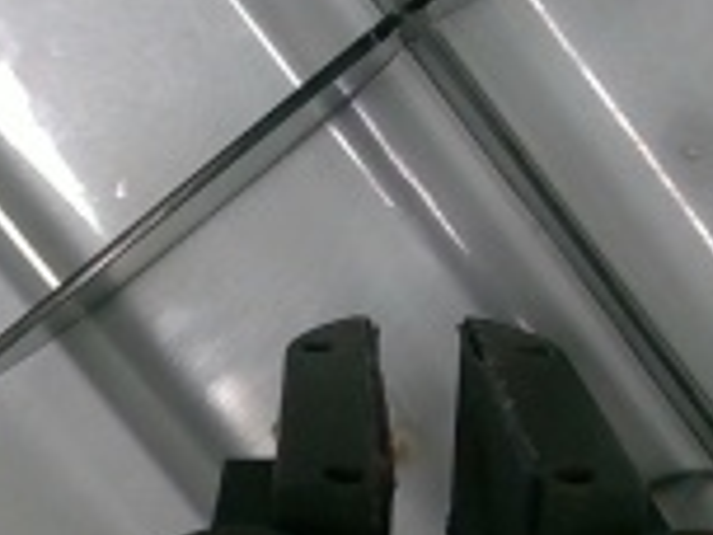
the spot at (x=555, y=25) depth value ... 116 mm
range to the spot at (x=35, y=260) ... 122 mm
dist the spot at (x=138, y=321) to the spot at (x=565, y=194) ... 52 mm
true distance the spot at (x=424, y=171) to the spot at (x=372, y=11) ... 18 mm
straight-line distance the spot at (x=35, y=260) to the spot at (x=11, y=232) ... 4 mm
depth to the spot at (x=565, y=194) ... 118 mm
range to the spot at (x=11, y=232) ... 122 mm
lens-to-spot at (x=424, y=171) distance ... 118 mm
